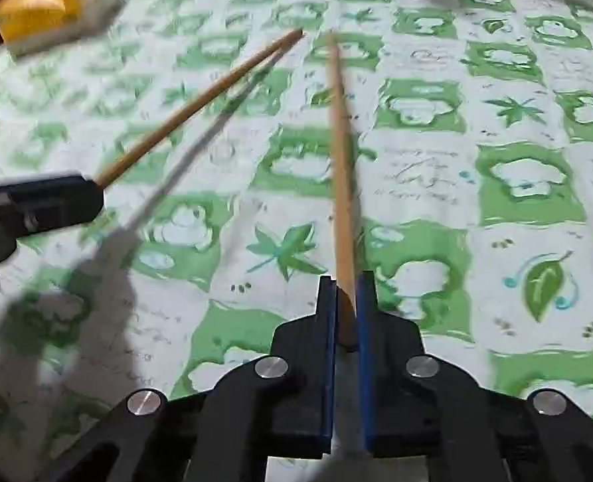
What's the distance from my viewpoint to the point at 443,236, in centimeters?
14.1 cm or so.
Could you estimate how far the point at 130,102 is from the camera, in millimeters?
231 mm or so.
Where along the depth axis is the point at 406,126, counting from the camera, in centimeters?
It's about 17.7 cm away.
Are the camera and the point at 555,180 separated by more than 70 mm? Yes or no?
yes
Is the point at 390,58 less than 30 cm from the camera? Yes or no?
yes
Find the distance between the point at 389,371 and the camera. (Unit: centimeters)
8.4 cm from the camera.
